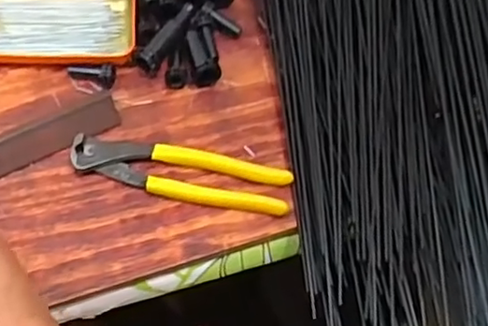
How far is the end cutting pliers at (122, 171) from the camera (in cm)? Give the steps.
Edge pixels: (71, 147), (288, 185)
Real size parallel to the image plane ≈ 16.7 cm
Size in the image = √((288 − 71)² + (185 − 147)²) = 220 px
Focal length ≈ 630 px
Depth = focal length × real size / size in the image = 630 × 16.7 / 220 = 47.8 cm
